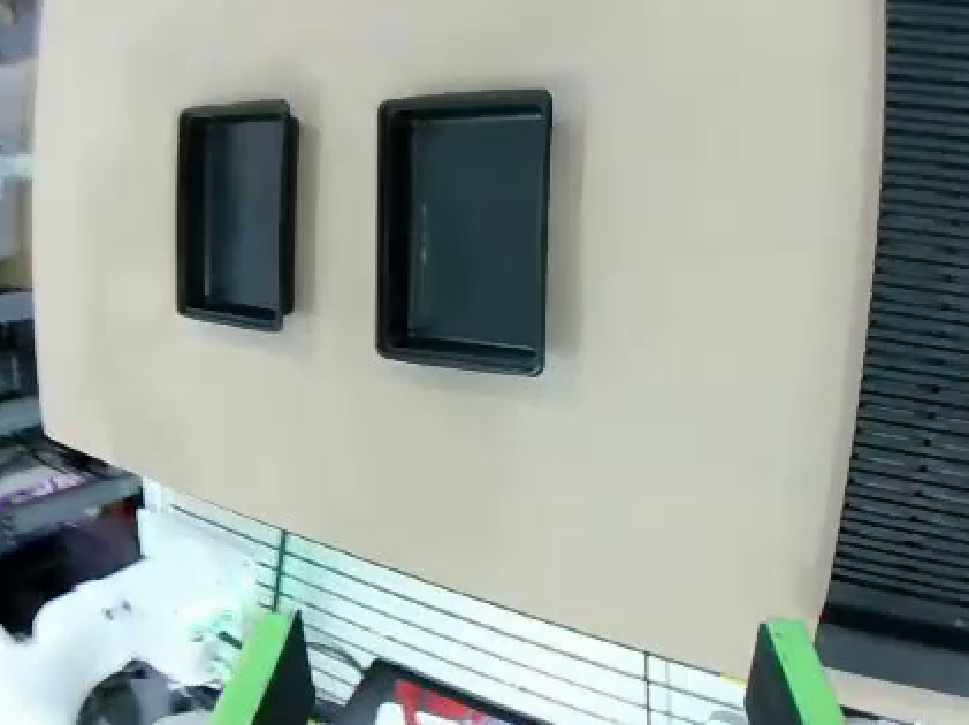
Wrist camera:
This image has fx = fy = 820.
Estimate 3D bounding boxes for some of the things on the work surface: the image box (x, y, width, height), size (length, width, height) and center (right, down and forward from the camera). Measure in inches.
- black rectangular tray: [377, 90, 175, 285]; [7.5, 5.1, 1.0]; [-0.6, -3.7, 22.7] in

